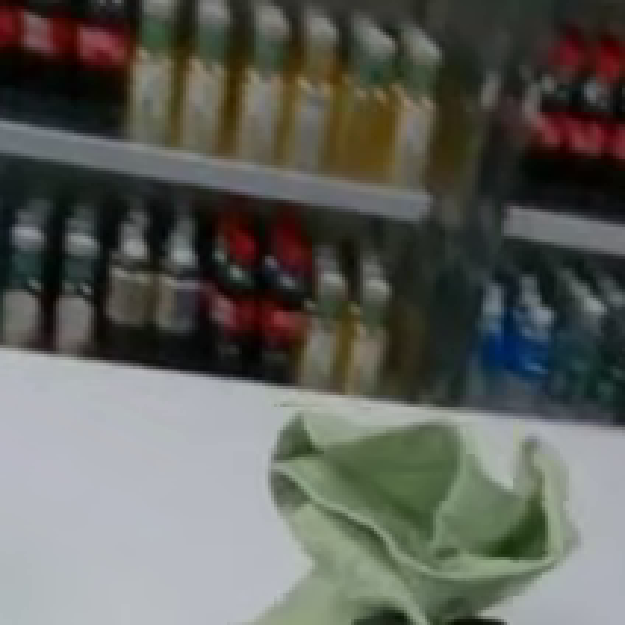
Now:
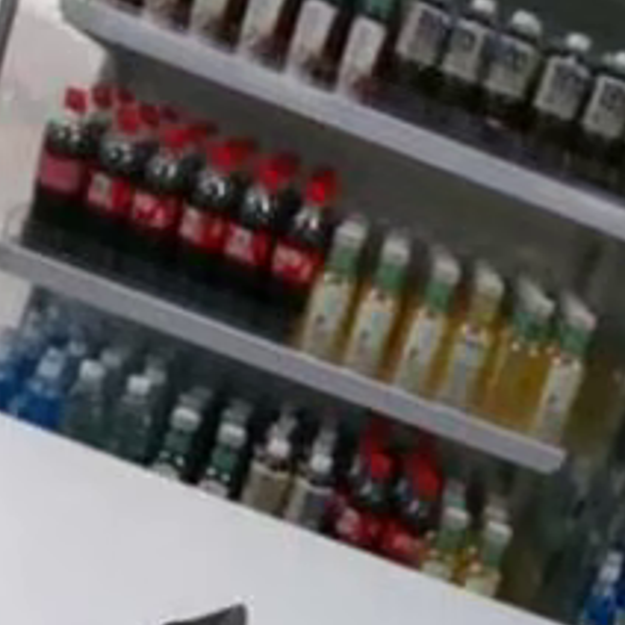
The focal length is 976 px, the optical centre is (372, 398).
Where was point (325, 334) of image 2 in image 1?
[156, 119]
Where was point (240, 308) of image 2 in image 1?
[54, 107]
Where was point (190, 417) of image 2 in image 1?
[32, 235]
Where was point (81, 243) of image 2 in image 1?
out of view
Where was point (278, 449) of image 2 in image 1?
[134, 250]
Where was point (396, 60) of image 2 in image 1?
out of view
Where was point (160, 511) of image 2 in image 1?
out of view
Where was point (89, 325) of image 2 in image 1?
out of view
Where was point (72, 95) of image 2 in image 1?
out of view
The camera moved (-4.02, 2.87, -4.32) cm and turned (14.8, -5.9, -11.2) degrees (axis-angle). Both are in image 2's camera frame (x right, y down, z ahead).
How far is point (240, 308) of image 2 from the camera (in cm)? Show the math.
Same point in image 1: (54, 107)
Lens distortion: small
With the camera's turn undone = (54, 107) rotated by (-14.8, 5.9, 11.2) degrees = (208, 328)
Disparity in x = 208 - 240 = -32 px
Pixels from centre = 208 - 372 = -164 px
Depth = (focal length * move right - pixels from centre * move ahead) / disparity = (976 * (-4.02) - (-164) * (-4.32)) / (-32) = (-3923.52 - 708.48) / (-32) = -4632 / (-32) = 144.8 cm
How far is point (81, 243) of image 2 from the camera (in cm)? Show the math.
Same point in image 1: out of view, so can't triangulate
Estimated depth ≈ 142.5 cm
